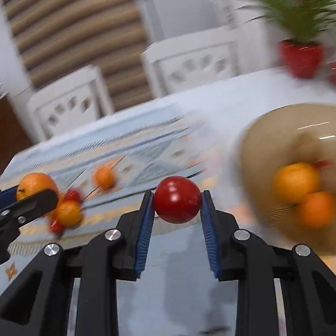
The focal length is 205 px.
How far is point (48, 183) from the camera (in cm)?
15.1
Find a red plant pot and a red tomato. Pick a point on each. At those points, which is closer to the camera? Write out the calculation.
Red plant pot: pixel (301, 60), depth ~ 49.3 cm
Red tomato: pixel (177, 198), depth ~ 11.0 cm
Compare the depths: 11.0 < 49.3
Closer to the camera: red tomato
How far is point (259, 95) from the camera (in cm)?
52.1
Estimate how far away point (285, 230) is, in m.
0.217
